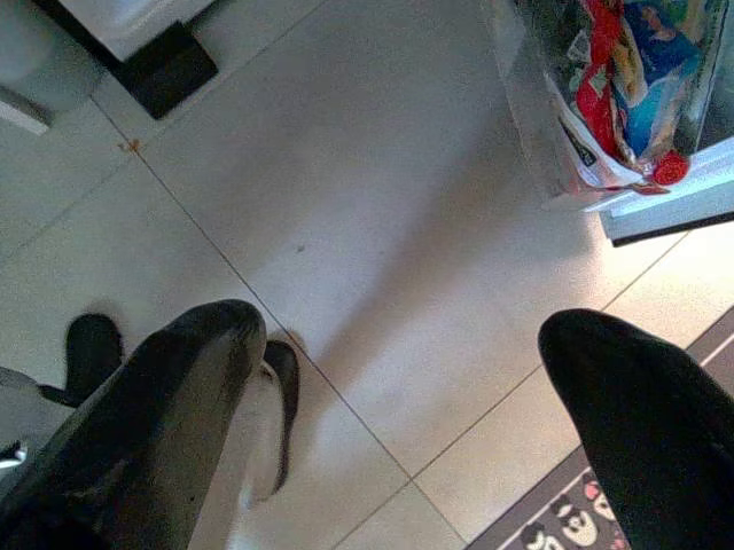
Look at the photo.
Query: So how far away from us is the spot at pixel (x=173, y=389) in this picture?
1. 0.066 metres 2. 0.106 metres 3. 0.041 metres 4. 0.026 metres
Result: 1
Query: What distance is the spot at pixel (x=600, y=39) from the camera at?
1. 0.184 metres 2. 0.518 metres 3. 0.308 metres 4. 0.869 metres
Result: 3
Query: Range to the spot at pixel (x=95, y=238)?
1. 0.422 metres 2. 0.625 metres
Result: 2
